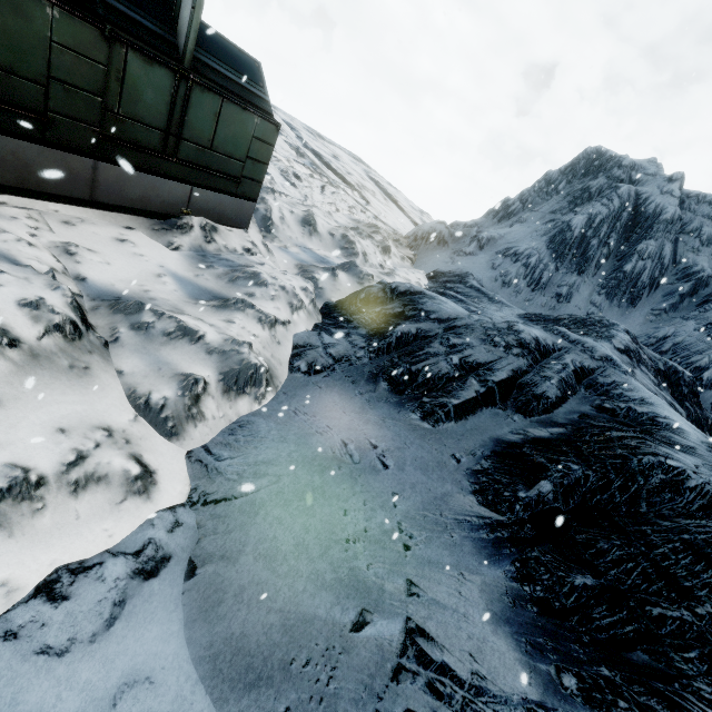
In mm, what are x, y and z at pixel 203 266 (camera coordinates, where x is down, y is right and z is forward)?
(-1769, -3021, 7031)

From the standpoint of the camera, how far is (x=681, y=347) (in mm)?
15719

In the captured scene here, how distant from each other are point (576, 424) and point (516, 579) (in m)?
3.57

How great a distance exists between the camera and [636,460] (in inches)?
186

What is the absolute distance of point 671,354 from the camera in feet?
51.7

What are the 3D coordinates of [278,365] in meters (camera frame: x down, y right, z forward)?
(0.16, -1.32, 6.07)

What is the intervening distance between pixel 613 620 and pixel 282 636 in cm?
313

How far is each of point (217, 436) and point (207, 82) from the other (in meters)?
6.43

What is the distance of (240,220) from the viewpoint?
8.94m

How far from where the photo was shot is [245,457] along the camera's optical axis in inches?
174

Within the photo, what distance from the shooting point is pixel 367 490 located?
4.52 meters

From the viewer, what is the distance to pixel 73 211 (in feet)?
20.9

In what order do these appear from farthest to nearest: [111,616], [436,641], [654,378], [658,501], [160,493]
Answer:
[654,378] > [658,501] > [160,493] > [436,641] > [111,616]

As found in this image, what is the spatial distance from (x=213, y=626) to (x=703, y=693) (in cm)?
408

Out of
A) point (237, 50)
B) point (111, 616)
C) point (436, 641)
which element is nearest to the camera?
point (111, 616)

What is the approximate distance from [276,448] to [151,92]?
627 centimetres

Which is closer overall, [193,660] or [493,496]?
[193,660]

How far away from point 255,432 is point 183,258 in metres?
4.29

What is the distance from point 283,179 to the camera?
1764 cm

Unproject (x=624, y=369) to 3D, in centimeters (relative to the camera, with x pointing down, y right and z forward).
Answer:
(32, 626, 829)

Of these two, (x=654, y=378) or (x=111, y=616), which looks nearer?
(x=111, y=616)

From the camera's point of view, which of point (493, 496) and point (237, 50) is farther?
point (237, 50)

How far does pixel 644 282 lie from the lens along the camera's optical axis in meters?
17.9
